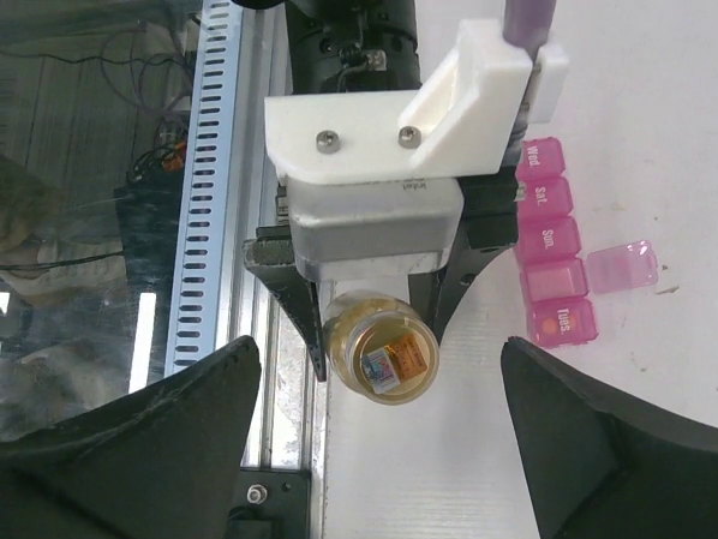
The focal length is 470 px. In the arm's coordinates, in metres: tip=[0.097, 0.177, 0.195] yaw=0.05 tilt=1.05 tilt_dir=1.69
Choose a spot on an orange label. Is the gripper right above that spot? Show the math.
Orange label: at (406, 357)
Spot straight below the gripper: (396, 352)
Gap right in the image ~ 0.004 m
Gap up in the image ~ -0.002 m
Image right, in the arm's axes = (cos(yaw), sin(yaw)) = (cos(0.05), sin(0.05)) = (0.999, 0.050)
Image up, in the arm's axes = (-sin(yaw), cos(yaw)) = (-0.050, 0.999)
Move = gap right * image right + gap up * image up = 0.004 * (0.999, 0.050) + (-0.002) * (-0.050, 0.999) = (0.004, -0.002) m
Goal = tip + move = (0.097, 0.177) + (0.004, -0.002) = (0.101, 0.175) m
Length of the move = sqrt(0.004**2 + (-0.002)**2) = 0.004 m
Lined up (within 0.02 m)? 0.004 < 0.02, so yes
